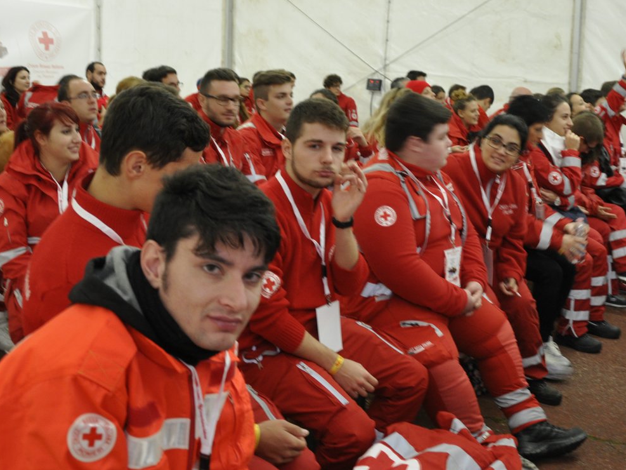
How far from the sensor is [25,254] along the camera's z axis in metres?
3.43

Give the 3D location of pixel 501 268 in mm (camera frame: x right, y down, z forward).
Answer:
(1044, 188, 3881)

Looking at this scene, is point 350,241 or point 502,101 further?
point 502,101

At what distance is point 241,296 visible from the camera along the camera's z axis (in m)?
1.51

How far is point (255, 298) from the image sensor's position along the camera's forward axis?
5.10 feet

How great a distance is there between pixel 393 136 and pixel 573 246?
1623 millimetres

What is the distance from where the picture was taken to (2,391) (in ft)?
4.31

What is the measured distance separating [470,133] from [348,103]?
236cm

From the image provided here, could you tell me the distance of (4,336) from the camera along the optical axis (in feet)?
14.0

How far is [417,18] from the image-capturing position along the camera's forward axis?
435 inches

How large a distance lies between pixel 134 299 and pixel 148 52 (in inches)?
403

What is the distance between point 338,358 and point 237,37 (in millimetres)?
10911

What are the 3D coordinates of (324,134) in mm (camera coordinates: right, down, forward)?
(46, -376, 2704)

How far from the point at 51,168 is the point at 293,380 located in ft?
5.72

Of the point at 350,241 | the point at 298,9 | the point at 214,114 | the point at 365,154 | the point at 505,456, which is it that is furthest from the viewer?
the point at 298,9

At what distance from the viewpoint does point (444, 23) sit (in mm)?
10879

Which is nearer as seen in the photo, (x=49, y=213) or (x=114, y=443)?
(x=114, y=443)

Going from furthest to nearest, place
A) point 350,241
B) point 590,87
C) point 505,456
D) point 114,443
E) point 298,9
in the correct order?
point 298,9 > point 590,87 > point 350,241 > point 505,456 > point 114,443

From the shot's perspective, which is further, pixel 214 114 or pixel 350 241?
pixel 214 114

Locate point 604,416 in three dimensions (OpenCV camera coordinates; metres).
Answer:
(1.49, 0.93, 3.53)

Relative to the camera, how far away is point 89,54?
10092mm

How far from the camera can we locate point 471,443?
2206mm

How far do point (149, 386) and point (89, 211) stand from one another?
2.87ft
